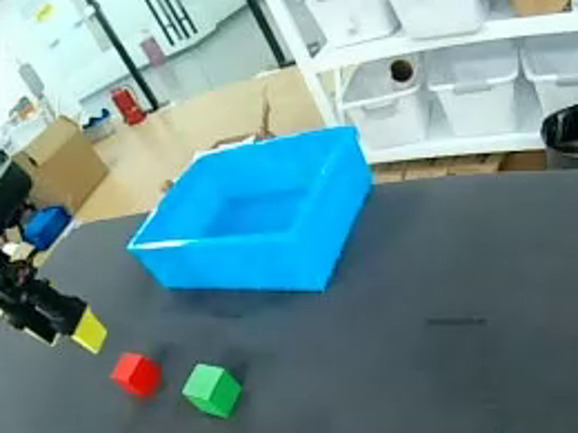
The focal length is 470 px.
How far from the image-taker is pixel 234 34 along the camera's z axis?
3607 mm

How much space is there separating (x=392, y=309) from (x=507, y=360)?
0.106 meters

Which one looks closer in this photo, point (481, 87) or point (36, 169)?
point (481, 87)

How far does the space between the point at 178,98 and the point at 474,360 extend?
418.2cm

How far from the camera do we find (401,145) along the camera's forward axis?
166.1 cm

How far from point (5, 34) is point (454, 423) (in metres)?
5.346

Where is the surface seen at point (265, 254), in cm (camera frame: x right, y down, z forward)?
(-2.0, 3.2, 40.4)

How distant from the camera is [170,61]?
393.3 cm

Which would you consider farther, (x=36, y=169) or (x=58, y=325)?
(x=36, y=169)

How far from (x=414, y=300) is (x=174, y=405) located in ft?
0.746

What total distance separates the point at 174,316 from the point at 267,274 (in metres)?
0.130

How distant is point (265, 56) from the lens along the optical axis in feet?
11.931

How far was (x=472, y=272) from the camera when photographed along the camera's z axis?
1.152ft

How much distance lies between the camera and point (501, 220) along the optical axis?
1.246ft

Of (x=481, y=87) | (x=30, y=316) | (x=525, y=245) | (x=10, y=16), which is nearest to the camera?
(x=30, y=316)

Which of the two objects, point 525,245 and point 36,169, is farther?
point 36,169

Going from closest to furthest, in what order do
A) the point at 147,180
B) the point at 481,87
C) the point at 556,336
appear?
1. the point at 556,336
2. the point at 481,87
3. the point at 147,180

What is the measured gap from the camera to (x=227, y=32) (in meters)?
3.613

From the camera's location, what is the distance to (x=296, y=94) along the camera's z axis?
9.169 feet

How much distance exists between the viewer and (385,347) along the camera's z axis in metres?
0.333

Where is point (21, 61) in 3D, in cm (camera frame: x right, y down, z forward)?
(-281.7, -172.5, 418.7)

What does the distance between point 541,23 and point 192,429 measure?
52.48 inches

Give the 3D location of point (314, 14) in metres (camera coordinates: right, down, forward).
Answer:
(0.070, -0.685, 1.481)
